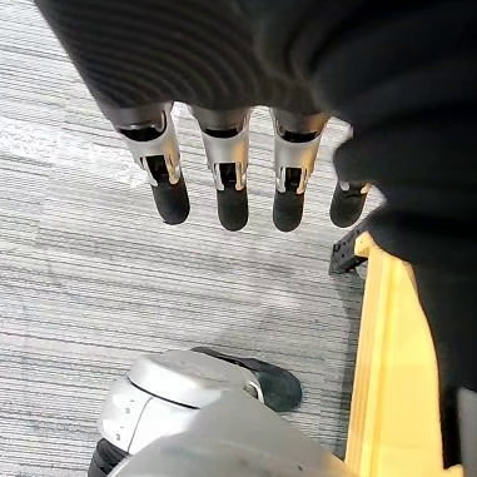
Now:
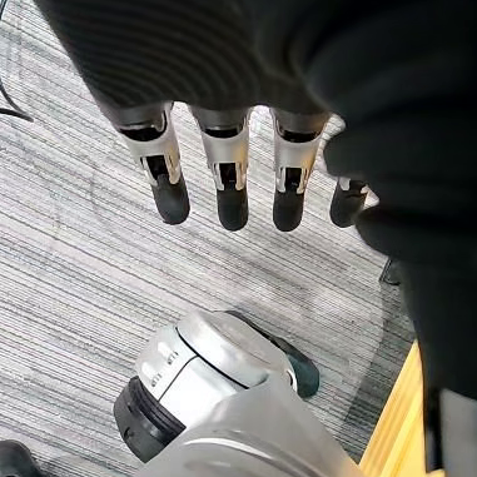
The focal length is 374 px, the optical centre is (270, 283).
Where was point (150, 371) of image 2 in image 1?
moved
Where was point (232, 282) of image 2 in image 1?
[189, 320]
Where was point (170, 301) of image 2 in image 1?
[133, 357]
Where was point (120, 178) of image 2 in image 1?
[53, 258]
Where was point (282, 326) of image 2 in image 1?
[249, 346]
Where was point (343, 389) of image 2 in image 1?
[328, 388]
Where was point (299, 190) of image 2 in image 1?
on the gripper
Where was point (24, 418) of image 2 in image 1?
out of view
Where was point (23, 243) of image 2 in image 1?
out of view
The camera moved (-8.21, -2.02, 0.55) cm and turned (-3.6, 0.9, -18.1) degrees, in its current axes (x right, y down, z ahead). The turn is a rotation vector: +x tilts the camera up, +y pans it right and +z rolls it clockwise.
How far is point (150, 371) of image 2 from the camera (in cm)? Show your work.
Same point in image 1: it moved, so can't triangulate
Estimated depth ≈ 19.9 cm
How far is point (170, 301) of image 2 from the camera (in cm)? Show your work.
Same point in image 1: (133, 357)
Lens distortion: small
Without the rotation = (133, 357) rotated by (3.6, -0.9, 18.1) degrees = (115, 287)
Shift in x = 115 - 170 = -55 px
Pixels from centre = 115 - 270 = -155 px
Depth = (focal length · move right - pixels from centre · move ahead) / shift = (374 · (-8.21) - (-155) · 0.55) / (-55) = (-3070.54 - (-85.25)) / (-55) = -2985.29 / (-55) = 54.3 cm
